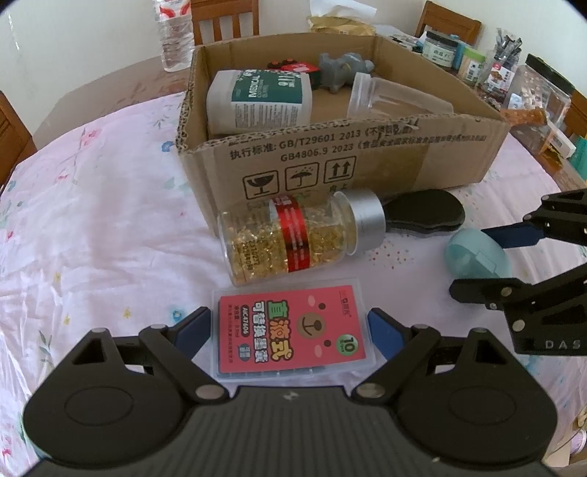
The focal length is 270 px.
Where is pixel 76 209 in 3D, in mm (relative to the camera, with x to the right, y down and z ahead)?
(-200, -35, 196)

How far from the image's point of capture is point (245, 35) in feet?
2.970

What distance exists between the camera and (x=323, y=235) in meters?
0.141

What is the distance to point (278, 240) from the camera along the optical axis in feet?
0.445

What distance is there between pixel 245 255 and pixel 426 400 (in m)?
0.104

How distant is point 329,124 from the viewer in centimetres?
12.8

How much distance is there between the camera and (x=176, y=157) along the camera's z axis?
0.230 meters

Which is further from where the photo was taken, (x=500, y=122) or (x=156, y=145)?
(x=156, y=145)

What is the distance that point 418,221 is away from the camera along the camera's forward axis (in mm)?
179

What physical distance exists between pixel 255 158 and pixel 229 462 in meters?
0.129

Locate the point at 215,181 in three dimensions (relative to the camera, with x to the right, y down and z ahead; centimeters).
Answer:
(-4.0, -3.5, 13.8)

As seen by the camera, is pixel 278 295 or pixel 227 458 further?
pixel 278 295

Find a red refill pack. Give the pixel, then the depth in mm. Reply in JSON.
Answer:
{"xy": [290, 330], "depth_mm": 140}

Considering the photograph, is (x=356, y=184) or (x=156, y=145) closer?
(x=356, y=184)

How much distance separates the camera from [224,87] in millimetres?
186

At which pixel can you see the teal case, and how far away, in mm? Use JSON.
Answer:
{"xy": [473, 253], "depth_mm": 154}

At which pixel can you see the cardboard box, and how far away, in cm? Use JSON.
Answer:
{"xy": [330, 146], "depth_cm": 14.0}

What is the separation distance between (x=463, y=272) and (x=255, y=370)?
145mm

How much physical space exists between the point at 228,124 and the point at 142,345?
0.176 meters

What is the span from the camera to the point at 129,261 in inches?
6.72
